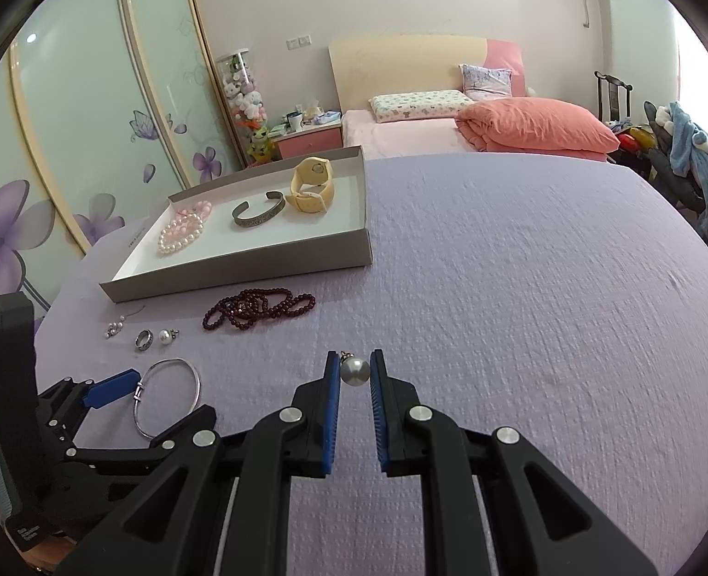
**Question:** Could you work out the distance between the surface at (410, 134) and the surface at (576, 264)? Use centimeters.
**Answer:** 134.4 cm

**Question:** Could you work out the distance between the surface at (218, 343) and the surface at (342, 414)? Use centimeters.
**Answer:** 11.3 cm

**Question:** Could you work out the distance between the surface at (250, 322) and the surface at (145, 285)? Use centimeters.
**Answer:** 14.8 cm

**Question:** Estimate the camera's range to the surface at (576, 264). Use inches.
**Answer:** 7.4 in

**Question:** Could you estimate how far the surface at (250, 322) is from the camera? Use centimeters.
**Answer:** 20.4 cm

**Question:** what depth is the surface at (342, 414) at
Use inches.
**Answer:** 5.8 in

